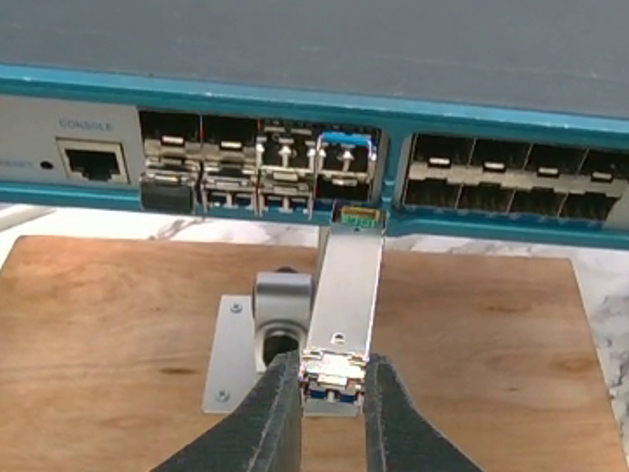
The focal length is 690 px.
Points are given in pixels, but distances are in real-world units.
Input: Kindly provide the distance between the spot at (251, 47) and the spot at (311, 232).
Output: about 405 millimetres
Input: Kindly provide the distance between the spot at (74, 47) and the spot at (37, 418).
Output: about 330 millimetres
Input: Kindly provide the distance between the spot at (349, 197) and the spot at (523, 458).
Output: about 300 millimetres
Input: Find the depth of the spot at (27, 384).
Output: about 452 millimetres
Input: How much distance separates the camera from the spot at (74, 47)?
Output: about 167 millimetres
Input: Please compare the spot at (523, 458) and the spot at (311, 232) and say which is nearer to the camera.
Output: the spot at (523, 458)
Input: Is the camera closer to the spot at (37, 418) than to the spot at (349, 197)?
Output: no
